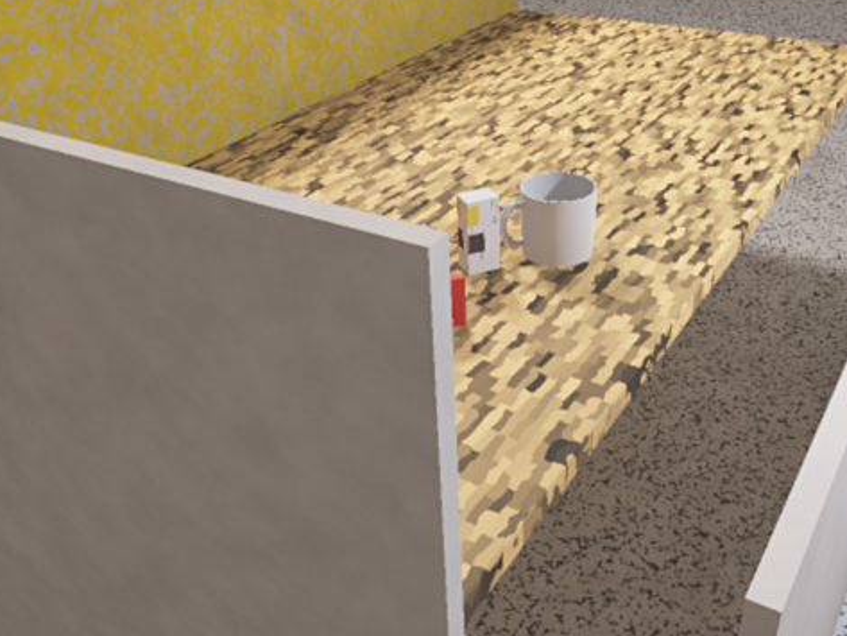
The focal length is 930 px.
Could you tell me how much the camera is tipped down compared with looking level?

32°

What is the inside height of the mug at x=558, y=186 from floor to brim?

78 millimeters

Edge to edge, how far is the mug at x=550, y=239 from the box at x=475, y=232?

7 millimeters

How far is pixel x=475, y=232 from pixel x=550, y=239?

92 millimeters

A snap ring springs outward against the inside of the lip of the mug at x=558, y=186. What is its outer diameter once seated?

89 millimeters

